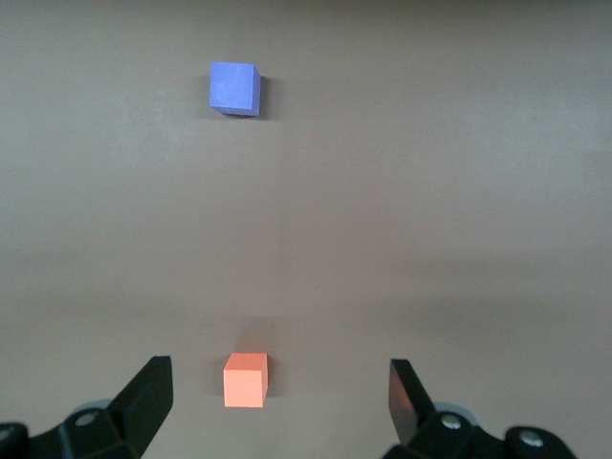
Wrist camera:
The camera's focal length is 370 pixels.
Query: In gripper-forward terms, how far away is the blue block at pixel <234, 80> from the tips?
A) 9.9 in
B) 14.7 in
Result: B
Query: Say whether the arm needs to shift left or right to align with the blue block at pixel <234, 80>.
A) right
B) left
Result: B
